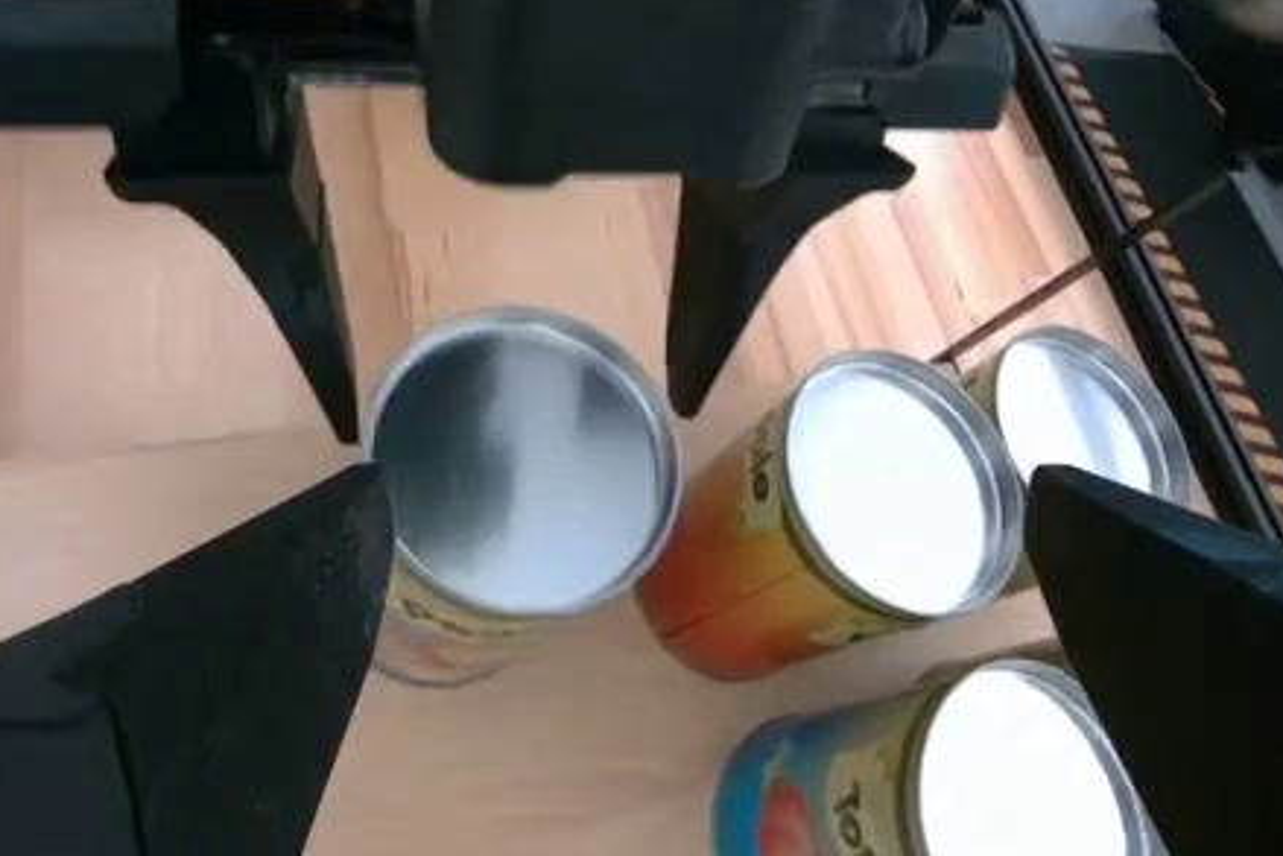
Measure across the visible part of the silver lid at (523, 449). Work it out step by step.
True span: about 6.5 cm
Endpoints: (484, 314), (570, 611)
Span in the image = sqrt((570 - 484)^2 + (611 - 314)^2) = 309 px
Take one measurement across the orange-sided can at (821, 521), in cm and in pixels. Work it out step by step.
True span: about 6.0 cm
Endpoints: (784, 402), (859, 638)
Span in the image = sqrt((859 - 784)^2 + (638 - 402)^2) = 248 px
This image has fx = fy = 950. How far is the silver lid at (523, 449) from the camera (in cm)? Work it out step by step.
Distance = focal length * true span / span in the image = 950 * 6.5 / 309 = 20.0 cm
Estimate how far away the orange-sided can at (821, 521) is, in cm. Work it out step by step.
Distance = focal length * true span / span in the image = 950 * 6.0 / 248 = 23.0 cm
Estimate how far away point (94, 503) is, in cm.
25.2
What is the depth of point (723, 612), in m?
0.259
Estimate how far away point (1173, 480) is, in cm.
26.8
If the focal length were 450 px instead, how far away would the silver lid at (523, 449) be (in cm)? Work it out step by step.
Distance = focal length * true span / span in the image = 450 * 6.5 / 309 = 9.5 cm
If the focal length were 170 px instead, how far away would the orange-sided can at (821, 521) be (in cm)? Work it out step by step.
Distance = focal length * true span / span in the image = 170 * 6.0 / 248 = 4.1 cm
